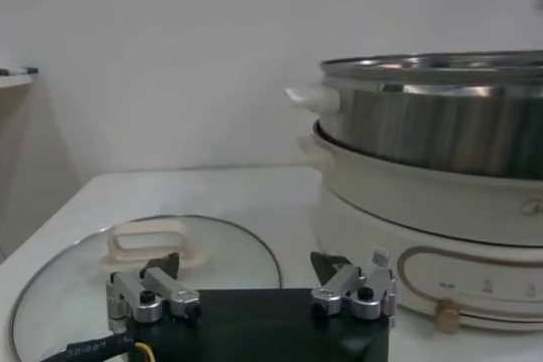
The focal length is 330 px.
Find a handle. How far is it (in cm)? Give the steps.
Position in the image: (318, 98)
Opposite edges: (291, 100), (340, 100)
Size in the image = 340 − 291 = 49 px
True size ≈ 4.5 cm
Distance = focal length × true size ÷ size in the image = 330 × 4.5 ÷ 49 = 30.3 cm
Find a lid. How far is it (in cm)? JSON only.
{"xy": [227, 259], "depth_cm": 39.9}
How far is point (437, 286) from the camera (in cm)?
27.6
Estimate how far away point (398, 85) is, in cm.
24.6
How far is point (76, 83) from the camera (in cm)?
64.6
